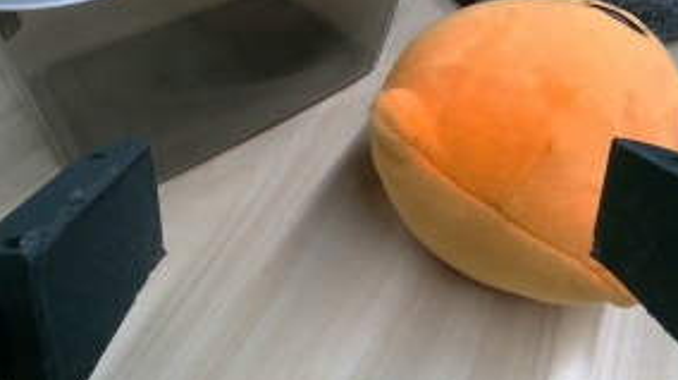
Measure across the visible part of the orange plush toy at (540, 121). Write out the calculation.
Real span: about 12.0 cm
Edges: (471, 278), (594, 1)
Apparent span = sqrt((594 - 471)^2 + (278 - 1)^2) = 303 px
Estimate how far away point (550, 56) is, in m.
0.183
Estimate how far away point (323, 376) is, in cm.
19.5
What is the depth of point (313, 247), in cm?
23.5
